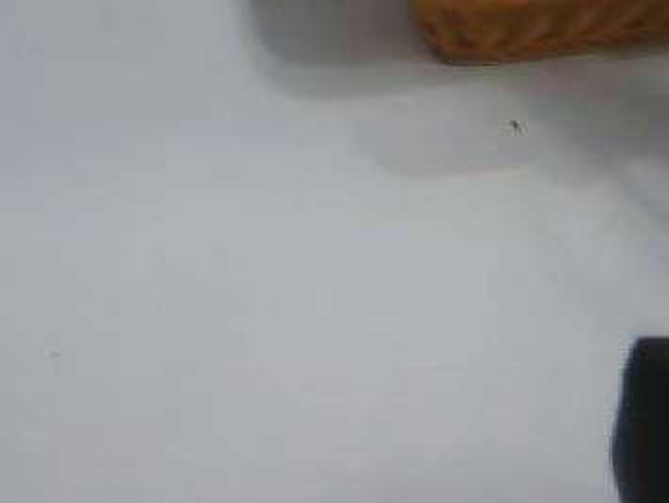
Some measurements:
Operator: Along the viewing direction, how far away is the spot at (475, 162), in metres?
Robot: The camera is separated from the spot at (475, 162) by 0.416m.
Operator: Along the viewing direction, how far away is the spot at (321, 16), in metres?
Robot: The camera is separated from the spot at (321, 16) by 0.464m.
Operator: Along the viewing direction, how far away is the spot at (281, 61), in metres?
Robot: The camera is separated from the spot at (281, 61) by 0.448m.
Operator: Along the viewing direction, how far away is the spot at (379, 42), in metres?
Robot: The camera is separated from the spot at (379, 42) by 0.453m.
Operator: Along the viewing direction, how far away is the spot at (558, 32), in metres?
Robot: The camera is separated from the spot at (558, 32) by 0.421m.
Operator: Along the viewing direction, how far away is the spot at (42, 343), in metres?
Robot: The camera is separated from the spot at (42, 343) by 0.367m.
